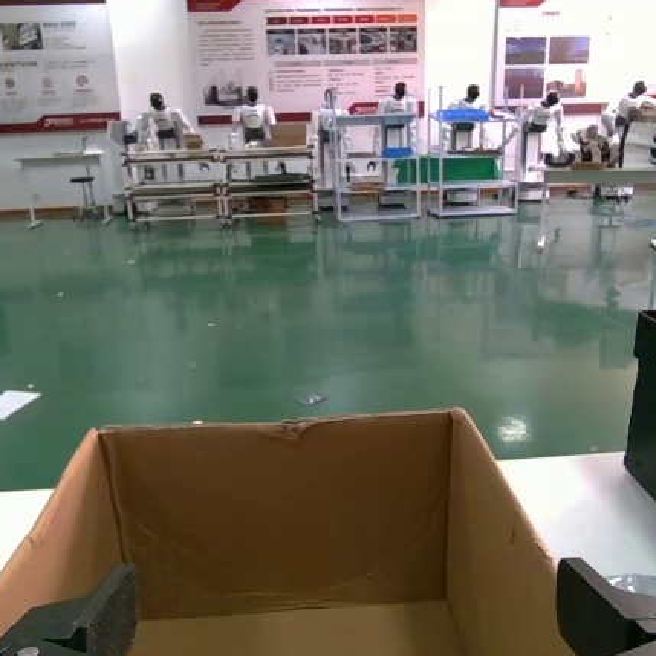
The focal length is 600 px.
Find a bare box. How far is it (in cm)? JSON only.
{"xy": [286, 529], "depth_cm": 41.4}
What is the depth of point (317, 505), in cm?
40.9
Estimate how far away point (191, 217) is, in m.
6.540
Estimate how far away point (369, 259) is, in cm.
477.2
